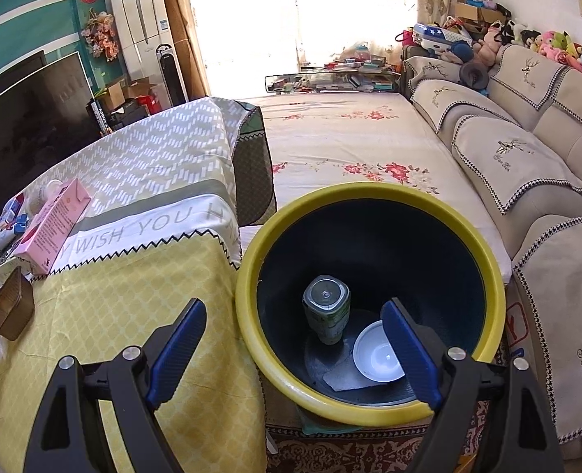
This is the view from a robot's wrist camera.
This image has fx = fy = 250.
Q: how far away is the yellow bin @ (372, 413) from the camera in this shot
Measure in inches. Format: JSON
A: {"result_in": 4.8}
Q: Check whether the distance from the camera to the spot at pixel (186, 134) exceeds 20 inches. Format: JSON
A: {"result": false}
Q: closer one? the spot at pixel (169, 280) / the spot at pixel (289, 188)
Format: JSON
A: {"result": "spot at pixel (169, 280)"}
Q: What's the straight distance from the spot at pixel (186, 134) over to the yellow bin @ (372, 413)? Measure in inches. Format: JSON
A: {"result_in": 14.7}
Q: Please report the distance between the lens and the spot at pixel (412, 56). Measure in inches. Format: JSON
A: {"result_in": 60.5}
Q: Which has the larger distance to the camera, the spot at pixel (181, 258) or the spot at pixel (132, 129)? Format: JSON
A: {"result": "spot at pixel (132, 129)"}
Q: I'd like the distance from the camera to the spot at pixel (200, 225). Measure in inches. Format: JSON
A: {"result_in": 7.4}
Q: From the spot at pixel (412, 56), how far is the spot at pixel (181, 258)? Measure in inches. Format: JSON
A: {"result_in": 91.4}
